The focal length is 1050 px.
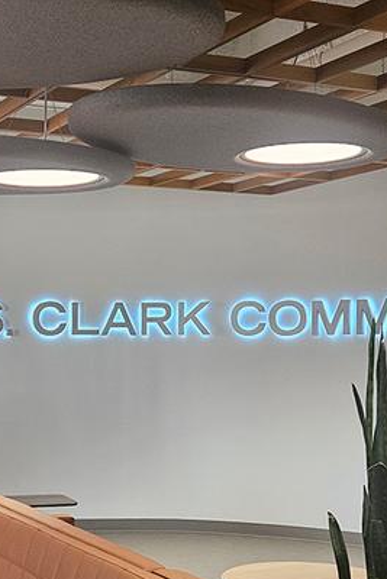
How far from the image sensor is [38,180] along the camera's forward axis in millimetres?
5188

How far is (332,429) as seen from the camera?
322 inches

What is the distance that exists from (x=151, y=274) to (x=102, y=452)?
152cm

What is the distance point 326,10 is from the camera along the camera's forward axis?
4.60 meters

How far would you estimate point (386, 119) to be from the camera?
13.7 feet

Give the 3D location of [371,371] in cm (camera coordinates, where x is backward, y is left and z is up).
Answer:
(-231, -38, -18)

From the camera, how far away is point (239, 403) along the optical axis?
862 centimetres

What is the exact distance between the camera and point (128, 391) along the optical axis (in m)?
8.67

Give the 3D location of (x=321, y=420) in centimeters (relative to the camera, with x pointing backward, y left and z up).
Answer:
(-827, -99, -103)

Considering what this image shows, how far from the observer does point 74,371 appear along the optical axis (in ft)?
28.1

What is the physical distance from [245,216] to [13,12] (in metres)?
6.08

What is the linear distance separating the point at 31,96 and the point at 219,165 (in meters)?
1.12

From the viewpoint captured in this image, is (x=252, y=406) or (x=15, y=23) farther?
(x=252, y=406)

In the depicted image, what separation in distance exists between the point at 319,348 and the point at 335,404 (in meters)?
0.46

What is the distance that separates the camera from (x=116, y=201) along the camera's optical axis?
8.74 metres

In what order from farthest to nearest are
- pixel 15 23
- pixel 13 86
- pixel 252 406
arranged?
pixel 252 406 → pixel 13 86 → pixel 15 23

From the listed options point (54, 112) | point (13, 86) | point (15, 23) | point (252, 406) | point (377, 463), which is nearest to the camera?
point (377, 463)

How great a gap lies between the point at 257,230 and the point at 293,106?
16.3ft

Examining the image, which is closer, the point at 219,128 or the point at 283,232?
the point at 219,128

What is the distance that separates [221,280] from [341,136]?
4.73 m

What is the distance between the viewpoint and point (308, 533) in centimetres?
812

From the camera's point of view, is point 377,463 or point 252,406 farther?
point 252,406

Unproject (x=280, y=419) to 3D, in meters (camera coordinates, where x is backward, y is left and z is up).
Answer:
(-8.46, -0.70, -1.04)
